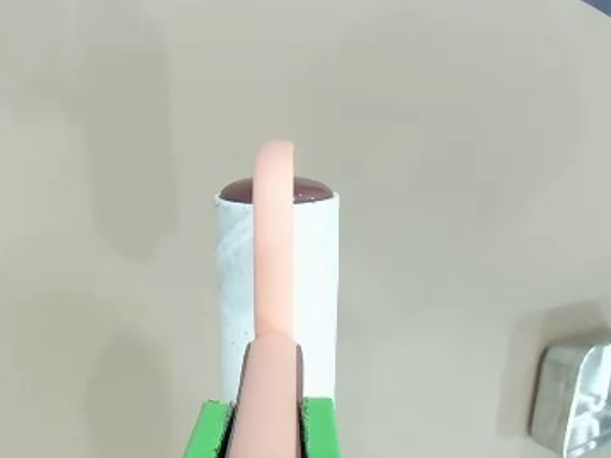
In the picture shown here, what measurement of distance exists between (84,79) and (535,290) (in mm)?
458

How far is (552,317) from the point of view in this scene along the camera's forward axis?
0.607m

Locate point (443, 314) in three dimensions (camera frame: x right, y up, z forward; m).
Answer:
(0.117, -0.070, 0.509)

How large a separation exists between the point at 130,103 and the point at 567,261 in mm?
476

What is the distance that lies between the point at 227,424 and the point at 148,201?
238 mm

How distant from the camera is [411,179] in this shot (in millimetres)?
471

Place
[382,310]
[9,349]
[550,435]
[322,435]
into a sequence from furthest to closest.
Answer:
[550,435]
[382,310]
[9,349]
[322,435]

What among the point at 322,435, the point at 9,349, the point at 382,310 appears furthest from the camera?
the point at 382,310

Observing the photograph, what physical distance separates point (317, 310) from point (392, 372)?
303 millimetres

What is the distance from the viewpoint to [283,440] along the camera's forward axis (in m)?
0.126

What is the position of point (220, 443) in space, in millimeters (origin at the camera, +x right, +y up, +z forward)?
(-18, -47, 129)

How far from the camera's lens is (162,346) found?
36.9cm

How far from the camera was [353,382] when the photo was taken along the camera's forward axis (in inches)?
18.10

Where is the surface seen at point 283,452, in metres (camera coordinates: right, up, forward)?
(-0.004, -0.046, 0.122)

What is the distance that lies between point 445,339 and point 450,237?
87mm

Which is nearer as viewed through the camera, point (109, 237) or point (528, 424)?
point (109, 237)

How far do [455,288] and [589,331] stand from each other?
0.845 feet

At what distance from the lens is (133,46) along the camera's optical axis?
340mm

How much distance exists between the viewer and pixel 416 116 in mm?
468

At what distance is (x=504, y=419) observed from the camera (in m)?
0.582

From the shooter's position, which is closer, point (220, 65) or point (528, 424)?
point (220, 65)

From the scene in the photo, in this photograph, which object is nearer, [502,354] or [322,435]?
[322,435]

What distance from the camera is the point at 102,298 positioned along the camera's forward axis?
34.5 centimetres
